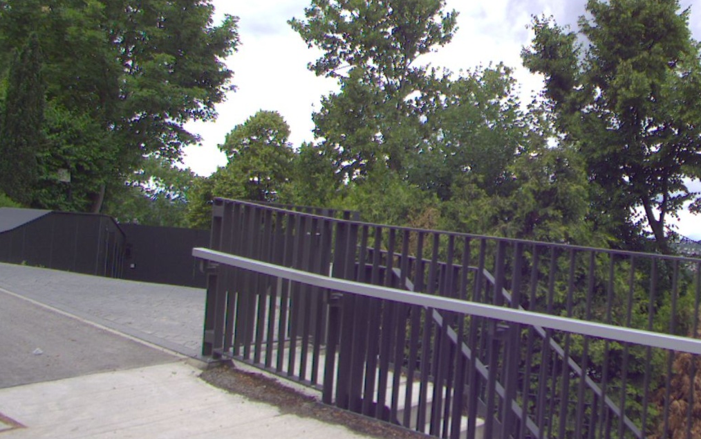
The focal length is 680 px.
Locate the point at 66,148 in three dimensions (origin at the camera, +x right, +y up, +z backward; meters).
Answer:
(-6.47, 1.59, -17.47)

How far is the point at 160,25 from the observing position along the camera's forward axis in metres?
20.6

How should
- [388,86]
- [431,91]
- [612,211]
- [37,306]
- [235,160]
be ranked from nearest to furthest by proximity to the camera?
[37,306], [612,211], [388,86], [431,91], [235,160]

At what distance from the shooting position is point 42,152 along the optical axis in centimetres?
1710

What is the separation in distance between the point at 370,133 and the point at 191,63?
7113 mm

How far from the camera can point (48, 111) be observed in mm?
16481

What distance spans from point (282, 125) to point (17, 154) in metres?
27.7

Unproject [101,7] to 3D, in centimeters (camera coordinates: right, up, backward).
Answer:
(-570, 479, -1745)

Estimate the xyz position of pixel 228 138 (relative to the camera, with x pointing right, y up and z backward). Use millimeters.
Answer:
(-6790, 4539, -41507)

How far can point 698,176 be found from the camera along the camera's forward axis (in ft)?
56.5

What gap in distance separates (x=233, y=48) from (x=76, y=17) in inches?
173

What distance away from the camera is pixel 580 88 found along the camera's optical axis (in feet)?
71.3

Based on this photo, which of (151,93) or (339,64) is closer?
(151,93)

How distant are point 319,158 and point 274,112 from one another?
14472 millimetres

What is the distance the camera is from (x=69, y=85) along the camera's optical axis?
63.6 ft

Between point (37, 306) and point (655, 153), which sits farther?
point (655, 153)

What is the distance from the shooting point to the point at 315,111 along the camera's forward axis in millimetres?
30169

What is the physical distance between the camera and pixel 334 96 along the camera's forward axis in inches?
990

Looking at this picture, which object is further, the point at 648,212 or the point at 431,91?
the point at 431,91

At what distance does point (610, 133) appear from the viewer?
18980 mm

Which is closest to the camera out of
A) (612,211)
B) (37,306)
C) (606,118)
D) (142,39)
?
(37,306)

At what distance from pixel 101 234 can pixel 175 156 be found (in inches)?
260

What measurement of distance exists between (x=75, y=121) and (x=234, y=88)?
21.6 feet
